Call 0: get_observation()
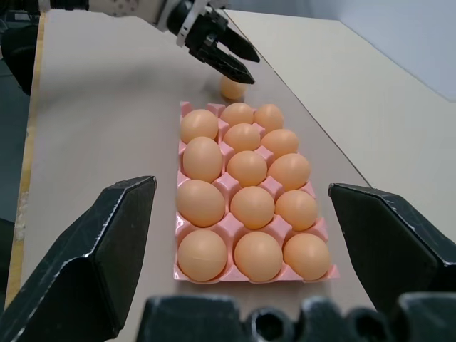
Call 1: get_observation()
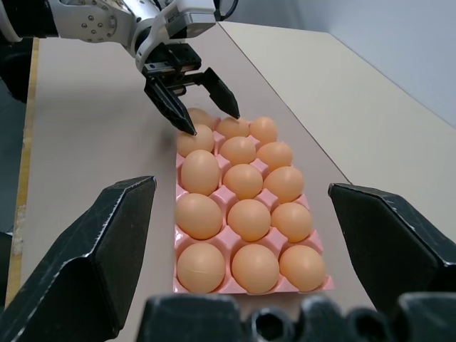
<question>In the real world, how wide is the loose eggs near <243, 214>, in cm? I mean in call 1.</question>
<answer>3.9 centimeters</answer>
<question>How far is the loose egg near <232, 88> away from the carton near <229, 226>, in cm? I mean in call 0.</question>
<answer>23.9 centimeters</answer>
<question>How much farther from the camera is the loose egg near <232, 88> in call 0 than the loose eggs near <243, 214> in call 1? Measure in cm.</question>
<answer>15.5 centimeters</answer>
